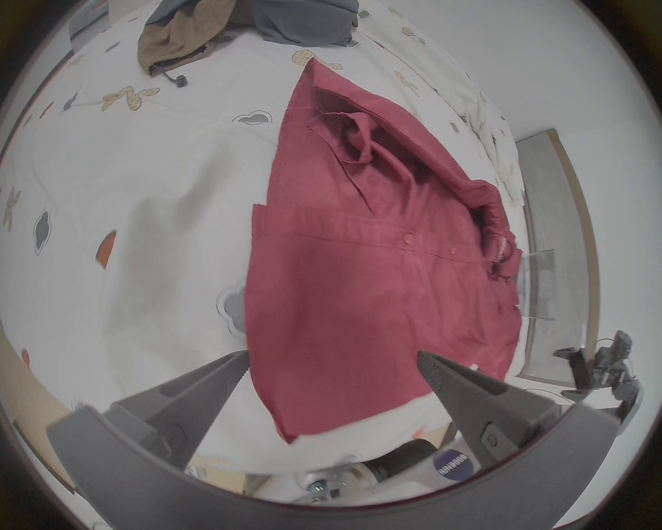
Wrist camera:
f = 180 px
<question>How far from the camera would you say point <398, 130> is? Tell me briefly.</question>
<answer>It's about 14.8 cm away.</answer>
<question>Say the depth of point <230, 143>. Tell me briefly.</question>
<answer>I'd say 12.7 cm.</answer>
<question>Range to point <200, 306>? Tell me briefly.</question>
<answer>11.4 cm, roughly.</answer>
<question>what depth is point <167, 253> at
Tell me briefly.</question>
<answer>Roughly 10.2 cm from the viewpoint.</answer>
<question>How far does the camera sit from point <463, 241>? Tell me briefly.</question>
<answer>About 25.7 cm from the camera.</answer>
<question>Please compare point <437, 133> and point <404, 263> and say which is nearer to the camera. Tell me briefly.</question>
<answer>Point <404, 263> is closer to the camera.</answer>
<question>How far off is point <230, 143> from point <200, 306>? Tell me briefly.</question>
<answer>The distance is about 14.0 cm.</answer>
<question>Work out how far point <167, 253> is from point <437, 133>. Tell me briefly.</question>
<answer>Around 47.5 cm, point to point.</answer>
